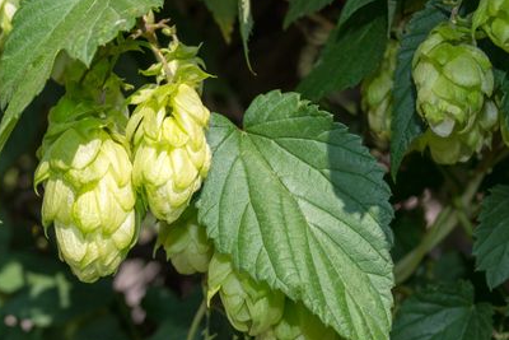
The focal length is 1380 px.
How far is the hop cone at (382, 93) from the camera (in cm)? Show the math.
Edge pixels: (390, 39), (380, 146)
Actual span ~ 3.2 cm
Span in pixels = sqrt((390 - 380)**2 + (146 - 39)**2) = 107 px
Distance = focal length * actual span / span in pixels = 1380 * 3.2 / 107 = 41.3 cm
